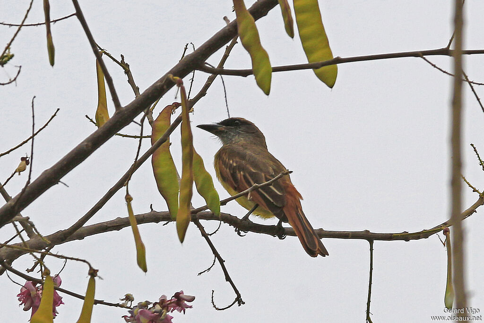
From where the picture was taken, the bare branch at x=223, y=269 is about 34.3 in away.
